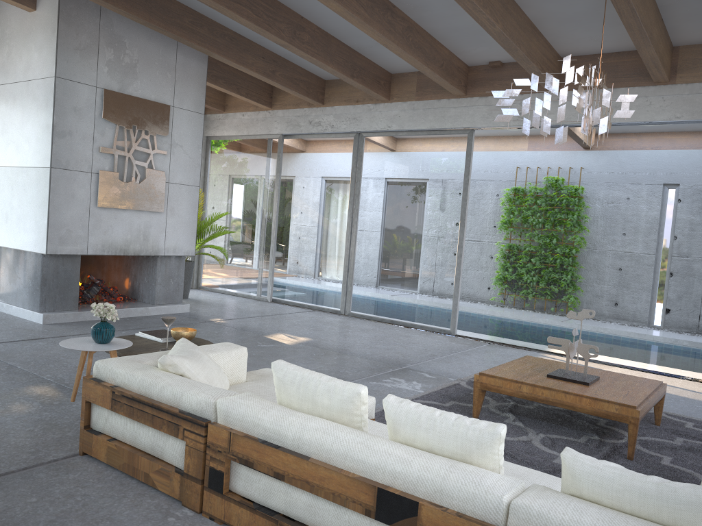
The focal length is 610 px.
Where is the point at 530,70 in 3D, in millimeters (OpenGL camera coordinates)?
(1963, 2105, -6632)

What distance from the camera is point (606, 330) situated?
32.7 ft

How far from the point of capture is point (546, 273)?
1133 centimetres

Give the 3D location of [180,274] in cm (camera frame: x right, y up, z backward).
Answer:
(-231, -15, -826)

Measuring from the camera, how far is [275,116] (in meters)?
9.79

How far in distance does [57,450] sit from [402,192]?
20.1ft

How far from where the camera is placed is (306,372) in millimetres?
2665

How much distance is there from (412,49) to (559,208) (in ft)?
19.3

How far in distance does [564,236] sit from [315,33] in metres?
6.34

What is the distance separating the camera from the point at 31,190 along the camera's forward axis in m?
6.78

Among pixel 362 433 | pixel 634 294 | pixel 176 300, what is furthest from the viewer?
pixel 634 294

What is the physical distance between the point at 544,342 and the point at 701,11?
14.8 feet

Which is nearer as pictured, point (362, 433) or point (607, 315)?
point (362, 433)

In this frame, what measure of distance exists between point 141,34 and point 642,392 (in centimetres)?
657

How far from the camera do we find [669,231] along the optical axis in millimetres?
10377

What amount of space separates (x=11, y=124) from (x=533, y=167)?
8.77 meters

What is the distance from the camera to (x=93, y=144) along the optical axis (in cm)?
692

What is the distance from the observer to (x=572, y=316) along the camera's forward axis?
14.7 ft

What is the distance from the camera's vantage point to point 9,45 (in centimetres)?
708

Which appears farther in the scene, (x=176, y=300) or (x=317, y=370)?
(x=176, y=300)

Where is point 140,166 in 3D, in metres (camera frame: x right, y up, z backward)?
(-2.56, 1.18, -7.41)

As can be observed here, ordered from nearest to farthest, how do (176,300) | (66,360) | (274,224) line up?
(66,360) → (176,300) → (274,224)

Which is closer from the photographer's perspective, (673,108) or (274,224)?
(673,108)
